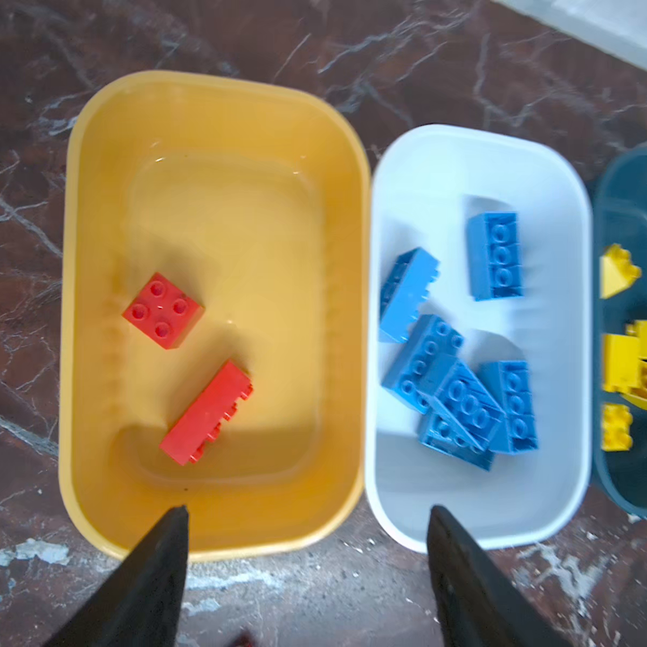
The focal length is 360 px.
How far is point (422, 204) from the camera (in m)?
0.288
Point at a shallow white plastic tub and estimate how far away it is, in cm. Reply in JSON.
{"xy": [451, 173], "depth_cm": 26.7}
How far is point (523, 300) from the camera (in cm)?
29.3
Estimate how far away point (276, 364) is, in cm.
26.5
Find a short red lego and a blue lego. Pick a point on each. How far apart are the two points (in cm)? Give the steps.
Short red lego: at (163, 311), depth ≈ 21.6 cm
Blue lego: at (436, 340), depth ≈ 26.9 cm
Gap in the image plane ≈ 18.2 cm
Depth gap = 26.9 - 21.6 = 5.3 cm
Straight-line distance = sqrt(gap in the image plane^2 + depth gap^2) = sqrt(18.2^2 + 5.3^2) = 19.0 cm
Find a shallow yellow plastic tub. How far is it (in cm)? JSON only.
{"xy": [217, 192], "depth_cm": 25.9}
